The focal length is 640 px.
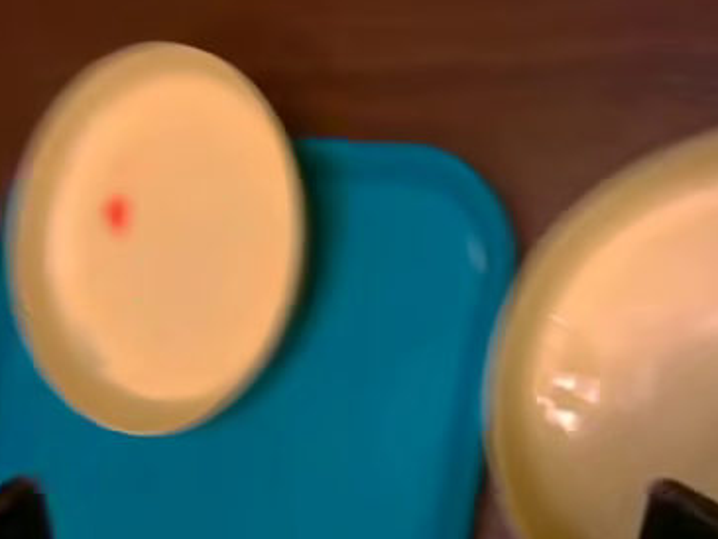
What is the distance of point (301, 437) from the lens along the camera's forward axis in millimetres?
277

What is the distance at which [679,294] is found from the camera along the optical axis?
0.221 m

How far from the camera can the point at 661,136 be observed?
23.7cm

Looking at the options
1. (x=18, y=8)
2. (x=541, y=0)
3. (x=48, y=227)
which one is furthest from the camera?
(x=18, y=8)

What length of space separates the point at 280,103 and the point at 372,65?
0.050 metres

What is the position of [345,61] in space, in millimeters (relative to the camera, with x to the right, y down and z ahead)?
(-7, -98, 302)

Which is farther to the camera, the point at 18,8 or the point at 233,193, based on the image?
the point at 18,8

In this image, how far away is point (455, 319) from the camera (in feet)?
0.838

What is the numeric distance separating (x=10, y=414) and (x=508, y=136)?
1.019 feet

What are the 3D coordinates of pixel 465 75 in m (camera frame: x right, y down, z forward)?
(0.045, -0.083, 0.275)

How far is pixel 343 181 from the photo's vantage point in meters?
0.289

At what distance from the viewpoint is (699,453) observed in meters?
0.212

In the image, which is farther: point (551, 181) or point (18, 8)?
point (18, 8)

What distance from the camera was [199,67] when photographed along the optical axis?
0.296m

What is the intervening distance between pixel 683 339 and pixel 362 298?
0.123 meters

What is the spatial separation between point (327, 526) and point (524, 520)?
0.087 meters

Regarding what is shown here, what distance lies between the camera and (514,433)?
22.9 cm

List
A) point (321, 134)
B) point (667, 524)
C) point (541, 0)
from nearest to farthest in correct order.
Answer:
point (667, 524)
point (541, 0)
point (321, 134)

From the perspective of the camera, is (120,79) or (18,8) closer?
(120,79)

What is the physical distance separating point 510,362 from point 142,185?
0.204m

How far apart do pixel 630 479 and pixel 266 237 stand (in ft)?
0.566

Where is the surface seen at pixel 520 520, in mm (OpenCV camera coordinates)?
(55, 86, 219)

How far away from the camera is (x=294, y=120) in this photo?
1.016 feet
